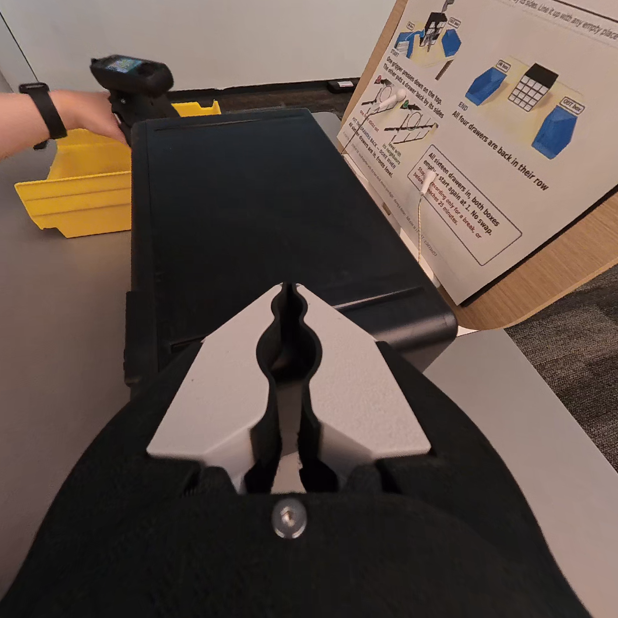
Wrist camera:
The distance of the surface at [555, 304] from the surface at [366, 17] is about 2642 millimeters.
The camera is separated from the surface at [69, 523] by 50 millimeters.
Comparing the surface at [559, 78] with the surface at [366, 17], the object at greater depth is the surface at [366, 17].
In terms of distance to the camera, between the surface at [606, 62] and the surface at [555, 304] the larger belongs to the surface at [555, 304].
